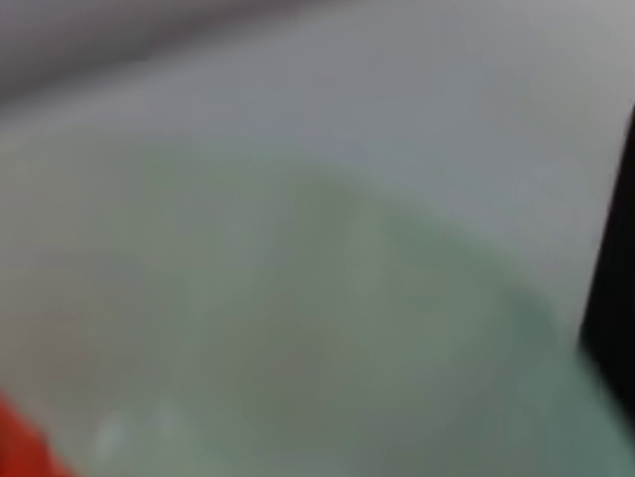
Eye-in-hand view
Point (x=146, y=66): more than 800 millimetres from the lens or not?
nope
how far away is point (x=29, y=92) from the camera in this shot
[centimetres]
approx. 45.1 centimetres
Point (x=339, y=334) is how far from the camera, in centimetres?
approx. 34.4 centimetres
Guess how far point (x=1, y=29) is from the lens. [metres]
approx. 0.432 metres
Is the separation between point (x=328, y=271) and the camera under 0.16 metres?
nope
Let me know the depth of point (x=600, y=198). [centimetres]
approx. 42.8 centimetres
